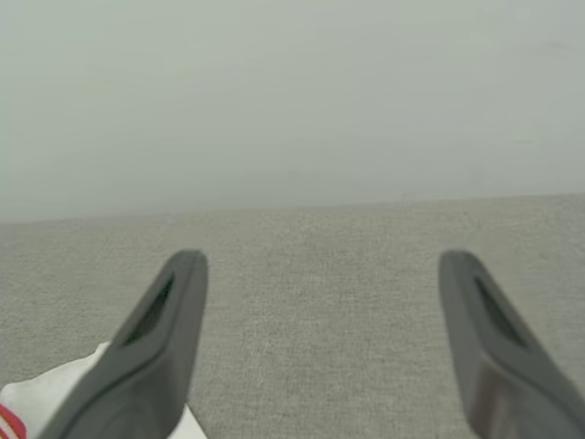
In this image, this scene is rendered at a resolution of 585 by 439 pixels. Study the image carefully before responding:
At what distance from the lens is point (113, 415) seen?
0.245 ft

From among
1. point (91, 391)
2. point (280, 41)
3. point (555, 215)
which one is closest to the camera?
point (91, 391)

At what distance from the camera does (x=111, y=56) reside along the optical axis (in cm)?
62.9

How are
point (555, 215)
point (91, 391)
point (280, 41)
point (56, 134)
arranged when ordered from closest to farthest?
point (91, 391) → point (555, 215) → point (280, 41) → point (56, 134)

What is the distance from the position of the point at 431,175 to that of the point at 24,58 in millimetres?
463

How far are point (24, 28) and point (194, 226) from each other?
322 mm

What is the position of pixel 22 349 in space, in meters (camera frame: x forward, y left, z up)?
(0.364, 0.168, -0.081)

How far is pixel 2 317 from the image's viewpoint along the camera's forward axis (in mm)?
398

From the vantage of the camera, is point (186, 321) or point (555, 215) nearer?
point (186, 321)

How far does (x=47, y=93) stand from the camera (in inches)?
26.06

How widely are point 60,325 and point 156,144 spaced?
0.334m

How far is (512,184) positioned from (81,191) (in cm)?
51.1

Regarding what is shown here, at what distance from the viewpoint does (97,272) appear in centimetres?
43.5

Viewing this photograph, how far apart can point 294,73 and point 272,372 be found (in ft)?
1.239

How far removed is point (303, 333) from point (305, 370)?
0.098 feet

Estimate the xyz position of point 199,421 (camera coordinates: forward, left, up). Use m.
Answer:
(0.296, 0.047, -0.103)

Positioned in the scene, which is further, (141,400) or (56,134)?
(56,134)

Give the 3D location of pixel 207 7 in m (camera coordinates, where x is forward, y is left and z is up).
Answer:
(0.589, 0.084, 0.211)

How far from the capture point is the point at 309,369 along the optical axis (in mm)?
316

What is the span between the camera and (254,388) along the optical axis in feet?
1.015

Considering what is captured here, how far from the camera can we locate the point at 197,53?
61.5 cm

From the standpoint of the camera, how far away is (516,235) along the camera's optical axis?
0.410 meters

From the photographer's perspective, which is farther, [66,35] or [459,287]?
[66,35]
